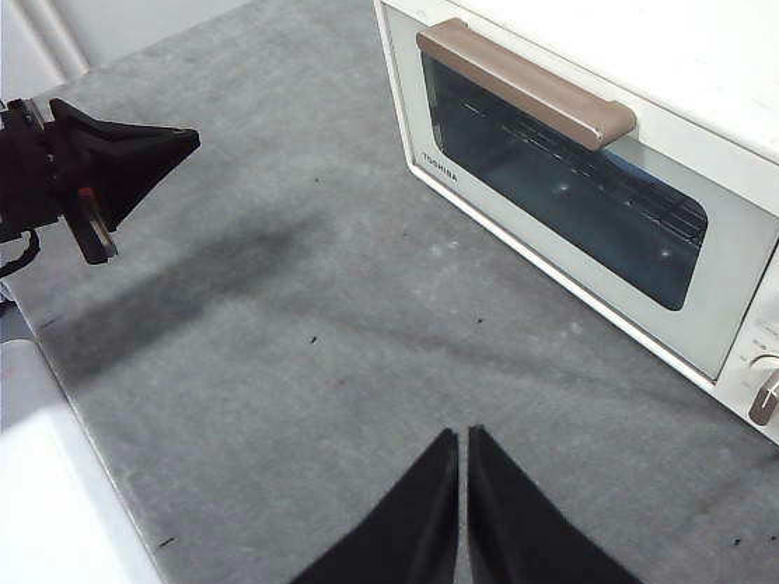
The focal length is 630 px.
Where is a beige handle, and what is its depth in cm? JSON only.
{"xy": [593, 121], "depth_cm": 29.1}
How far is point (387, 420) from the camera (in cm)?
42.0
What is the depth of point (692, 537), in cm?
35.8
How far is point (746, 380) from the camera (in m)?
0.34
